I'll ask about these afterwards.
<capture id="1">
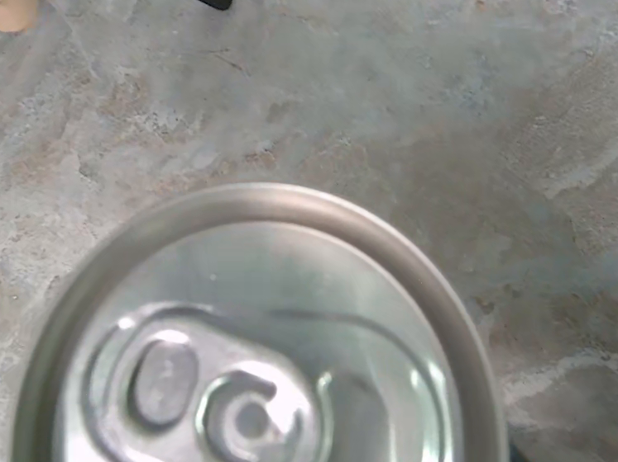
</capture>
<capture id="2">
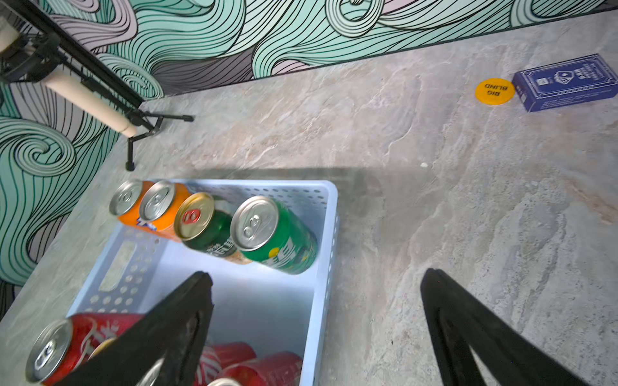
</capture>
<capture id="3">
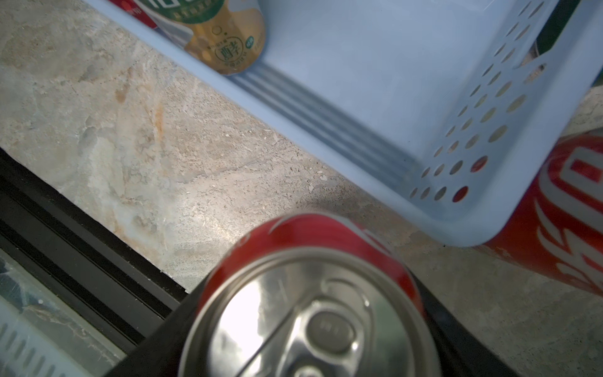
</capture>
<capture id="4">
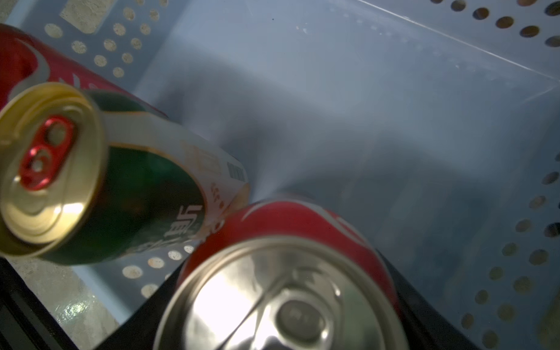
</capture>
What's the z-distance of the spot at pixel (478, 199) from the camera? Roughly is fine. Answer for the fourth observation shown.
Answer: I'd estimate 14 centimeters.
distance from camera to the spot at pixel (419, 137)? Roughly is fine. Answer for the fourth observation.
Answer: Looks like 15 centimeters.
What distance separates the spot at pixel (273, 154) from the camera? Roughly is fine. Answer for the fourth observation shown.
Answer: Around 17 centimeters.
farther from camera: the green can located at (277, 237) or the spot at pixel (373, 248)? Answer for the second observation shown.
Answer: The spot at pixel (373, 248) is more distant.
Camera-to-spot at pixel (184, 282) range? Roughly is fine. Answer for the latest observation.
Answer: It's roughly 6 centimeters from the lens.
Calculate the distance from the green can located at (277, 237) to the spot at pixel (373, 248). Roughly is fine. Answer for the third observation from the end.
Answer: It's about 14 centimeters.
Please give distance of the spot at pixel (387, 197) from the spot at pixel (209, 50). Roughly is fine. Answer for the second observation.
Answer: Approximately 51 centimeters.
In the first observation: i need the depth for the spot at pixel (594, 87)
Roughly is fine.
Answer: 33 centimeters from the camera.
